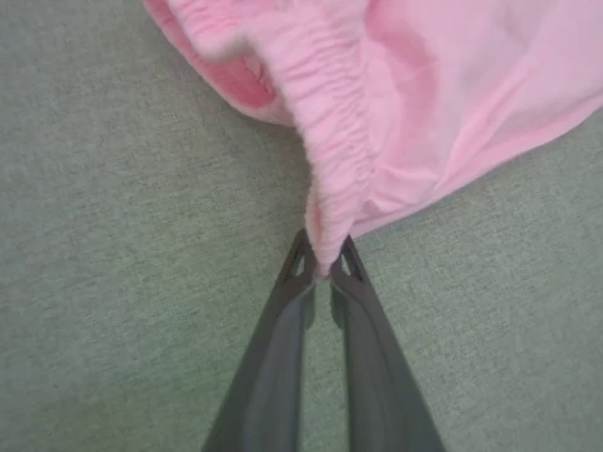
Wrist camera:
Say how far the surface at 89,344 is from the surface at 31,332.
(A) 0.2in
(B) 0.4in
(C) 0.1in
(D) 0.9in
D

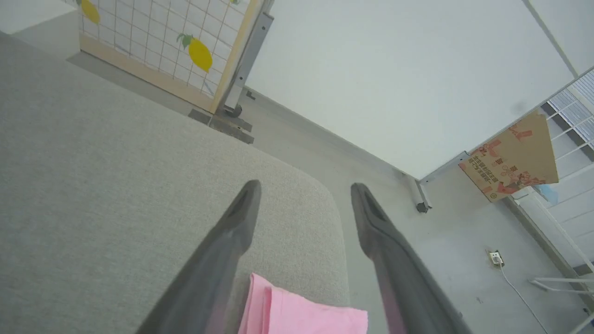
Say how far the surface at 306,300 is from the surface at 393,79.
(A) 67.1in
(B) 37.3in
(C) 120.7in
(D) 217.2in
B

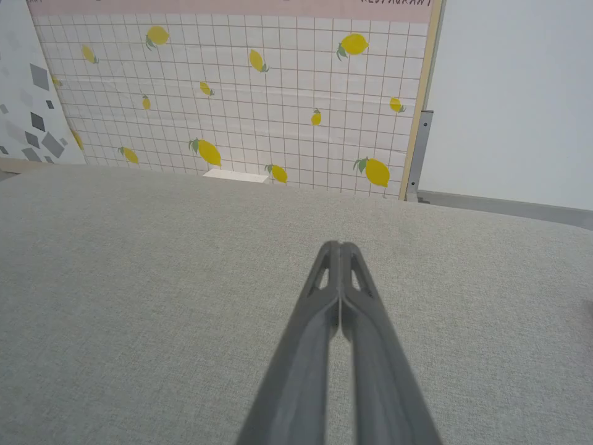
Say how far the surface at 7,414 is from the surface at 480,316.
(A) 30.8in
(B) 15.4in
B

